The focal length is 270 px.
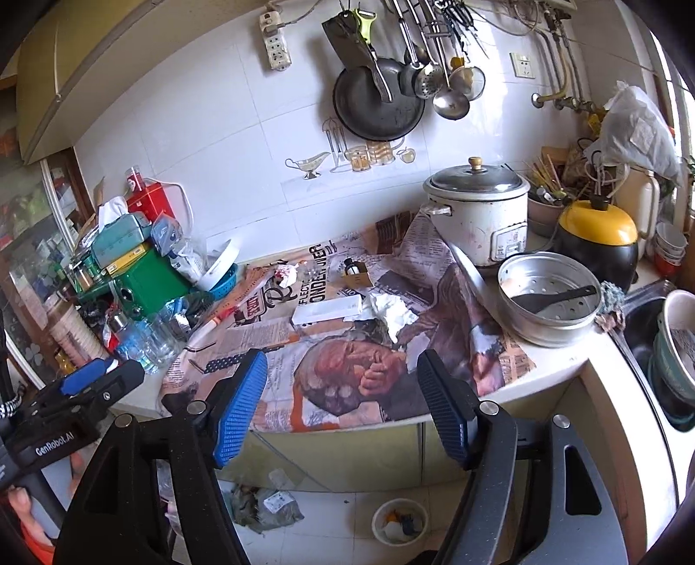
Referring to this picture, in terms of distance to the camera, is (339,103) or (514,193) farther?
(339,103)

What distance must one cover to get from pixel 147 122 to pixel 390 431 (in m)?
1.095

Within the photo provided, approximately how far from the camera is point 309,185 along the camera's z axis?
72.6 centimetres

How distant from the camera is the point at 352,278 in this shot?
2.035 feet

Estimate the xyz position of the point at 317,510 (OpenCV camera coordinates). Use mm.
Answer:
(-87, 883, 785)

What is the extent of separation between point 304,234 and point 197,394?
0.548m

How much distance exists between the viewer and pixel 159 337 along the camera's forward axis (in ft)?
1.812

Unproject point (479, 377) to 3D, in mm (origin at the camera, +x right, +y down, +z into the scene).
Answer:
(213, 138, 351)

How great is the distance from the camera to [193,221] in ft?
2.594

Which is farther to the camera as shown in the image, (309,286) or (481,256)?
(309,286)

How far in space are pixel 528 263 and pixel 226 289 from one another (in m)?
0.803

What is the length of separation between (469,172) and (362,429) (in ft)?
1.790

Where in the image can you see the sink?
(643, 322)

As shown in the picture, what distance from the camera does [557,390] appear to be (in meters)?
0.348

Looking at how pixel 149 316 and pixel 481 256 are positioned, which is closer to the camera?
pixel 481 256

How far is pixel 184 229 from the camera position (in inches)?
31.49

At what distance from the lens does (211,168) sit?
0.693 m

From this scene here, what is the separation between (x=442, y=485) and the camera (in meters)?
0.729
